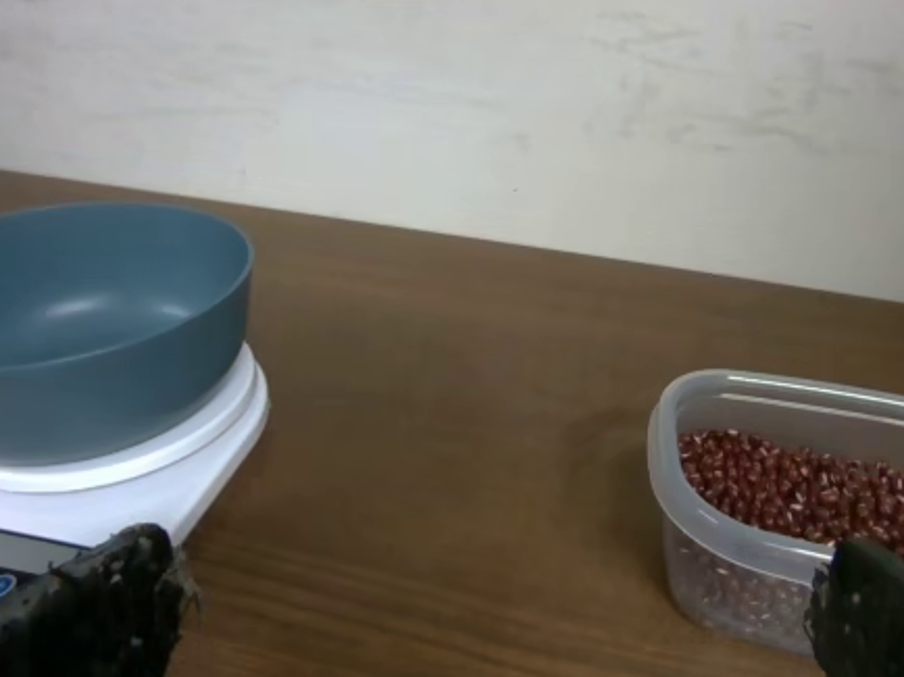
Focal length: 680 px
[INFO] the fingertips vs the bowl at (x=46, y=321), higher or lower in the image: Lower.
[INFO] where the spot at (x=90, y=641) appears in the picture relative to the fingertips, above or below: Below.
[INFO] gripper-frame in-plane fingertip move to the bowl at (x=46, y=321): Left 25.6 cm, then down 8.5 cm.
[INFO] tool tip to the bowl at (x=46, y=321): 37.6 cm.
